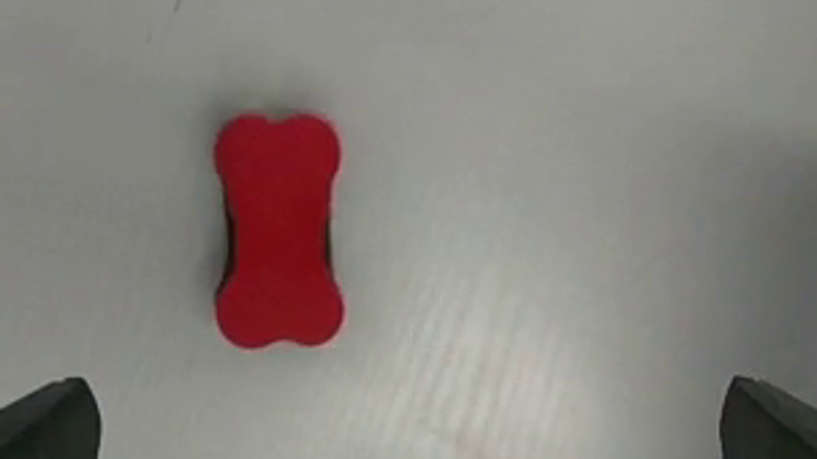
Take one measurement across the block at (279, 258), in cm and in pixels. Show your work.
Actual size: about 7.3 cm
Edges: (277, 114), (281, 342)
Size in the image = sqrt((281 - 277)^2 + (342 - 114)^2) = 228 px
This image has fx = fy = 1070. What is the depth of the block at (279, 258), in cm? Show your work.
Depth = focal length * actual size / size in the image = 1070 * 7.3 / 228 = 34.3 cm
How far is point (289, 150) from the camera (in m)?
0.34
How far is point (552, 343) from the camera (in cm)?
36.8
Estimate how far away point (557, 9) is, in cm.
36.2
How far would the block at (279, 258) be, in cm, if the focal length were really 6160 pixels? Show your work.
Depth = focal length * actual size / size in the image = 6160 * 7.3 / 228 = 197.2 cm
